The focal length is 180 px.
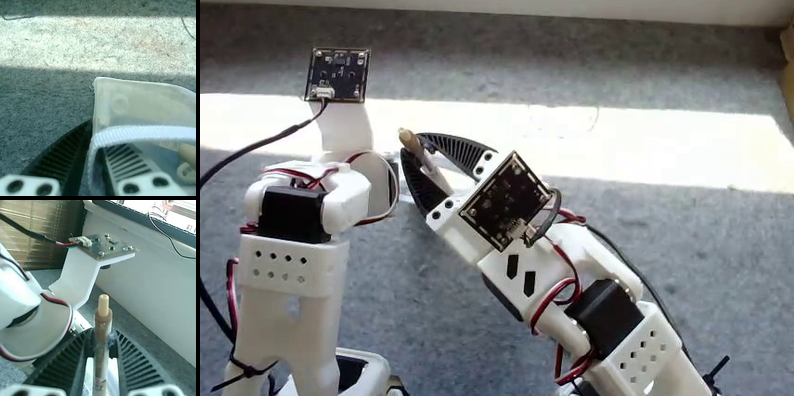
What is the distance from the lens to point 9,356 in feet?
0.344

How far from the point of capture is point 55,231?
0.709 metres

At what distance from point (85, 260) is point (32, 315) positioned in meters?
0.051

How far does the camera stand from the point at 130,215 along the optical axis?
50.0cm

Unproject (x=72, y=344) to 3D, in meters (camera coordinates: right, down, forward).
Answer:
(-0.015, 0.027, 0.109)

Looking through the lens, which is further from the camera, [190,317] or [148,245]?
[148,245]

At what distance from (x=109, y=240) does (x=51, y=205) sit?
1.968ft

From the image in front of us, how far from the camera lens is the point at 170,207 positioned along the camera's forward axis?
901 mm

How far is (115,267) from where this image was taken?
2.056 feet

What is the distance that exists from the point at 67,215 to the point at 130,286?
1.190 feet

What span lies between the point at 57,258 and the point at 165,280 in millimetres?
465

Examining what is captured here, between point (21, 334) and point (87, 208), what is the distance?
621mm

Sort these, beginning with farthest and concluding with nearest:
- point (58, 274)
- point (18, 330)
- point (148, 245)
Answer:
1. point (58, 274)
2. point (148, 245)
3. point (18, 330)

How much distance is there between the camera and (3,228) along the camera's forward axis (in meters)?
0.616

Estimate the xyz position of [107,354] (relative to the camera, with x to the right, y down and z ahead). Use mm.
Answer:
(6, 37, 120)

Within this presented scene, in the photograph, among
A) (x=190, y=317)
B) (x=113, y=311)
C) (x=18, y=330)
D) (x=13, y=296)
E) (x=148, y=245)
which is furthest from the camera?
(x=113, y=311)

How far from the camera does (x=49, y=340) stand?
0.374 feet

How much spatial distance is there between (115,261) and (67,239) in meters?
0.663

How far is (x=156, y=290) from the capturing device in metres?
0.516

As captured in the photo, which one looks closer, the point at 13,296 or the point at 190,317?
the point at 13,296

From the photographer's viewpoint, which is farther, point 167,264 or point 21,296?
point 167,264

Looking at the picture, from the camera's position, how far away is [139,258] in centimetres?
54.4

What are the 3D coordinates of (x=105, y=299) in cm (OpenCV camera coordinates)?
(0.5, 0.1, 11.1)
